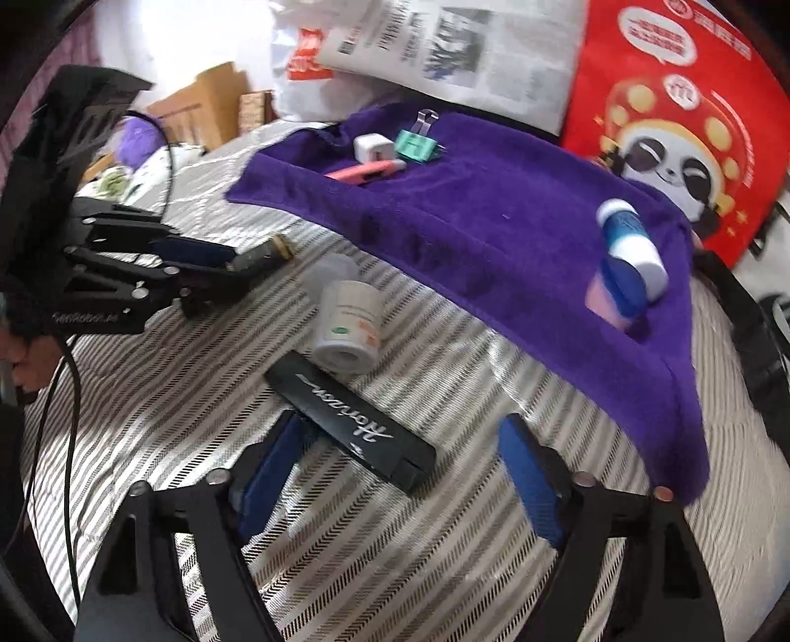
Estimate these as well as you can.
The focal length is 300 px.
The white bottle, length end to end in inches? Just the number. 2.4
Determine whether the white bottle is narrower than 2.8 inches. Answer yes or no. yes
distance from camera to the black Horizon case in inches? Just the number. 4.3
